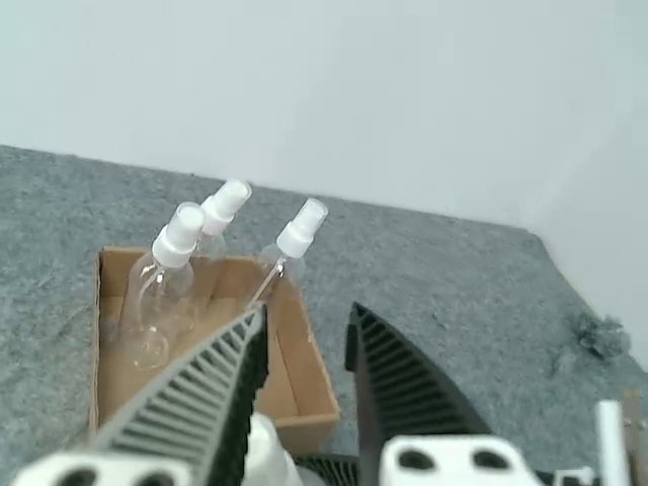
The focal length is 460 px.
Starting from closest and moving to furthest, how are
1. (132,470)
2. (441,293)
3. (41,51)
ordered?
(132,470)
(41,51)
(441,293)

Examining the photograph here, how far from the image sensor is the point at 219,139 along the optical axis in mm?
591

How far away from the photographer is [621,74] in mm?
682

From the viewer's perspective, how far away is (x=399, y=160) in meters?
0.689

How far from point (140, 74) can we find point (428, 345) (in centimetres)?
46.7

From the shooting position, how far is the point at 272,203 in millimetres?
660

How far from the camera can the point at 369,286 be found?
613 mm

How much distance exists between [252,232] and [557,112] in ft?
1.642

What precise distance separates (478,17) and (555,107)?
226 mm

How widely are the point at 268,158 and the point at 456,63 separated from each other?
27.5 cm

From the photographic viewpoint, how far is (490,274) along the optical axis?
0.733 meters

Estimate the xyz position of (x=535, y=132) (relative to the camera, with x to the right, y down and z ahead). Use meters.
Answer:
(0.335, -0.179, 0.721)

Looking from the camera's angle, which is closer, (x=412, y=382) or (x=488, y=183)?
(x=412, y=382)

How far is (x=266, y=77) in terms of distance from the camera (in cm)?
54.6

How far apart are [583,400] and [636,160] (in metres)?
0.398

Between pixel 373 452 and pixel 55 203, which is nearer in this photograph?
pixel 373 452

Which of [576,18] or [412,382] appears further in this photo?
[576,18]

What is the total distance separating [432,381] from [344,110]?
551 mm

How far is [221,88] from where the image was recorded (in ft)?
1.779

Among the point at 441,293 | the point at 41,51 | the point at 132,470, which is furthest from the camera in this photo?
the point at 441,293

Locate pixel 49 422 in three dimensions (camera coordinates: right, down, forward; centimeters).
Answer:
(-21.2, 13.7, 35.5)

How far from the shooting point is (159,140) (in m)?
0.574

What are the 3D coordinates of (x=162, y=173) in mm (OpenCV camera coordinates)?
(-211, -96, 605)
